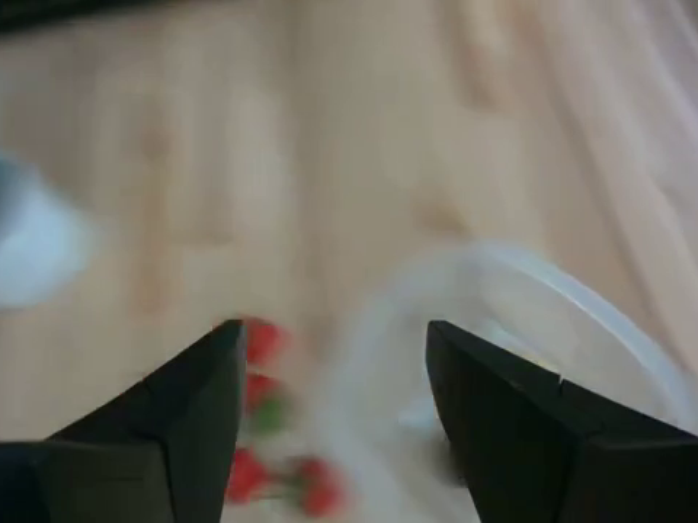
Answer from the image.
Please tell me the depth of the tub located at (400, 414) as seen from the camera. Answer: 0.296 meters
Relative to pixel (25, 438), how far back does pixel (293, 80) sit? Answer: 0.100 meters
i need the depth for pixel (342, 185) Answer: 0.361 meters
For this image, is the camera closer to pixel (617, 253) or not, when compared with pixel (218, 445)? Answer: Nope
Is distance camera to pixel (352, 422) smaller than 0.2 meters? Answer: Nope
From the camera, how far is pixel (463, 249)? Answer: 0.335 meters
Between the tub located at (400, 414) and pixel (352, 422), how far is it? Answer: 0.030 meters
